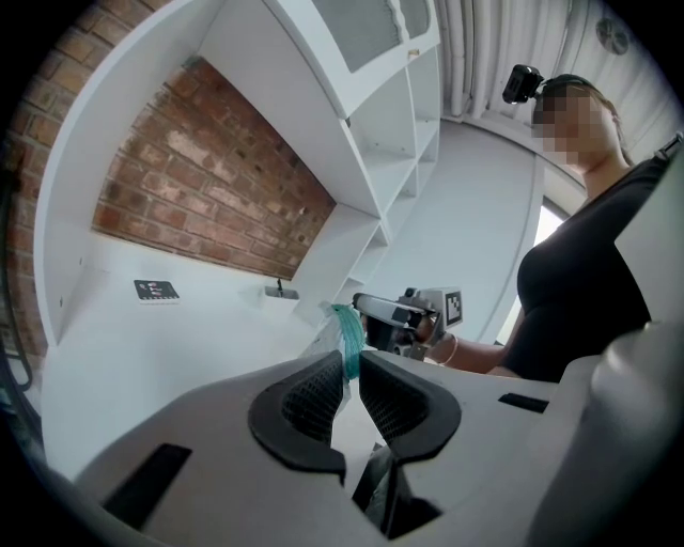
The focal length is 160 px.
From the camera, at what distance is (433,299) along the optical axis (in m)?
0.242

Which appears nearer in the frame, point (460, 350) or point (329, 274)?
point (460, 350)

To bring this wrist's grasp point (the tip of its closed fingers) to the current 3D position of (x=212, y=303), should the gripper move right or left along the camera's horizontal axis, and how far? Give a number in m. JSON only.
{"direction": "left", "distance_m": 0.376}

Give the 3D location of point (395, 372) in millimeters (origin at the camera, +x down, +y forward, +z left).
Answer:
(51, 73, -25)

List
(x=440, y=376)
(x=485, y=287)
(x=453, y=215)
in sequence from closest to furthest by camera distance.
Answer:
(x=440, y=376)
(x=485, y=287)
(x=453, y=215)

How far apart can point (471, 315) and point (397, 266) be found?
0.533 metres

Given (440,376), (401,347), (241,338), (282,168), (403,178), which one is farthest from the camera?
(403,178)

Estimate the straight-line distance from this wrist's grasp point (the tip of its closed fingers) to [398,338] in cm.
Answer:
17.4

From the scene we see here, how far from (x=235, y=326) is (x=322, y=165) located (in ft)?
1.720

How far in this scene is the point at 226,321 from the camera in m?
0.352

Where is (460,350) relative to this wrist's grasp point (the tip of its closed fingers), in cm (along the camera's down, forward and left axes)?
(8.8, 13.0, -19.6)

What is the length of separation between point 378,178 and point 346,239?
0.297 metres

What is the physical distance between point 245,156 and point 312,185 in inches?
12.40

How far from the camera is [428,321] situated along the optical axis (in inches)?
9.16

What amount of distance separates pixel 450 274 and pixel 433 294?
0.763 metres

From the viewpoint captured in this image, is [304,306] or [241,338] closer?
[241,338]

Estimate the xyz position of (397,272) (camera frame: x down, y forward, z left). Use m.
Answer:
(0.003, 0.931, -0.299)

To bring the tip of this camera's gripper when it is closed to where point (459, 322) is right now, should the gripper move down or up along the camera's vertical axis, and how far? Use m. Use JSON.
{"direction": "down", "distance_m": 0.032}

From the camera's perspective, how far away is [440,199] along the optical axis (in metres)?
0.920

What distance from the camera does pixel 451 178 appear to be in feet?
3.016

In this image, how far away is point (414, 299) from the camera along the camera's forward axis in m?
0.271

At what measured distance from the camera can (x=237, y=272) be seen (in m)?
0.482

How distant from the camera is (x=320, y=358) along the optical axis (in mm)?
95

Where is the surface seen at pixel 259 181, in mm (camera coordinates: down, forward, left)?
(-305, 461, 290)

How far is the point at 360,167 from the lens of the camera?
0.362 m

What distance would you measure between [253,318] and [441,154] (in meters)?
1.538

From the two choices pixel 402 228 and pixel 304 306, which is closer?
pixel 304 306
